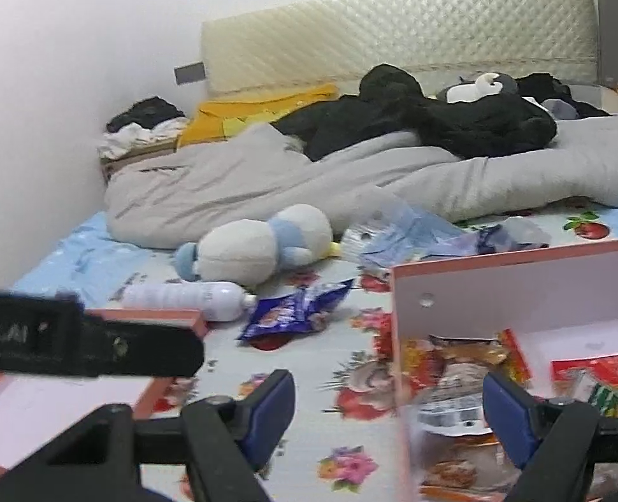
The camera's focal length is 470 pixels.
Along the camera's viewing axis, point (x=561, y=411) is 3.2 in out.
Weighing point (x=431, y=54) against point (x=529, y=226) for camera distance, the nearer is point (x=529, y=226).
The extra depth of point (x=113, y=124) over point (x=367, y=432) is 64.3 in.
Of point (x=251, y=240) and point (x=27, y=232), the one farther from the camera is point (x=27, y=232).
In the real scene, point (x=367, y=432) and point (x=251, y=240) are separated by 14.3 in, point to point.
